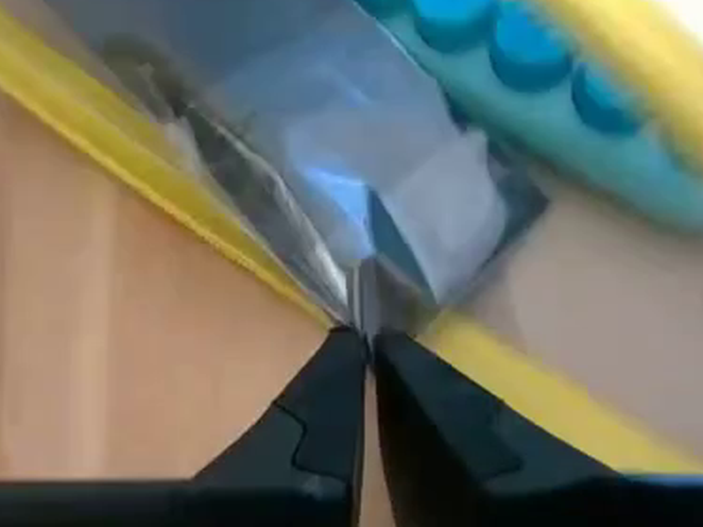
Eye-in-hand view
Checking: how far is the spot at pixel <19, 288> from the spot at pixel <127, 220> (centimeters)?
2.8 centimeters
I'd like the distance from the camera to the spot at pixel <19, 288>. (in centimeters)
13.1 centimeters
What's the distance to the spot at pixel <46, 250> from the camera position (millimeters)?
134 millimeters
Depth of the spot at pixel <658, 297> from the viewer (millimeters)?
124 millimeters
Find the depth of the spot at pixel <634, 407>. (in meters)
0.116 meters
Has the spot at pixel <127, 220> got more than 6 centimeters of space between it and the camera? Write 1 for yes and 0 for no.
1
